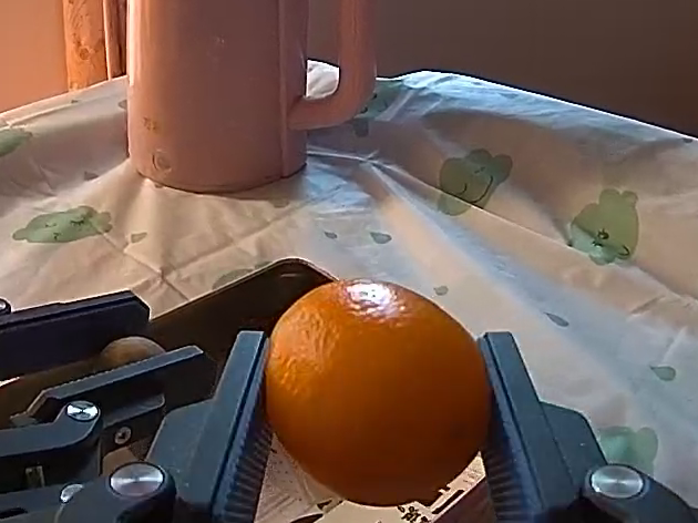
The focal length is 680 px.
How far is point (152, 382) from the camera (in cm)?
15.9
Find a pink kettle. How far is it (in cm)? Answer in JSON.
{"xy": [223, 113], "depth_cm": 45.1}
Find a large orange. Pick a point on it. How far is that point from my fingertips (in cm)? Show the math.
Where the fingertips would meet: at (374, 361), depth ≈ 12.9 cm
Large orange: at (376, 392), depth ≈ 9.7 cm
Ahead = object depth - fingertip depth = 9.7 - 12.9 = -3.2 cm
Right of the fingertips ≈ 0.0 cm
Down from the fingertips ≈ -0.4 cm
Straight-line distance = √(ahead² + right² + down²) = √((-3.2)² + 0.0² + (-0.4)²) = 3.2 cm
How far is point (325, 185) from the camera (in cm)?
48.1
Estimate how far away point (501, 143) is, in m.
0.457
